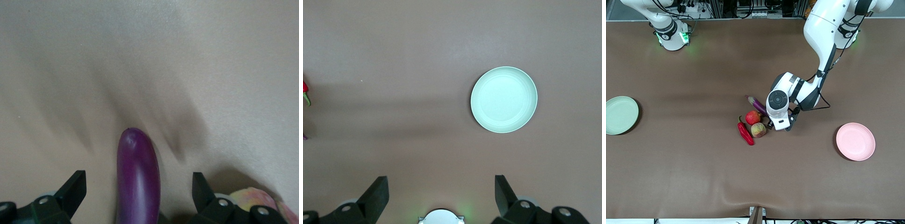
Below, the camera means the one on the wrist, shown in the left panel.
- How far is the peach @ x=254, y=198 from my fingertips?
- About 3.8 in.
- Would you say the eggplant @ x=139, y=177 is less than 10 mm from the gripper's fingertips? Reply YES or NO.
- NO.
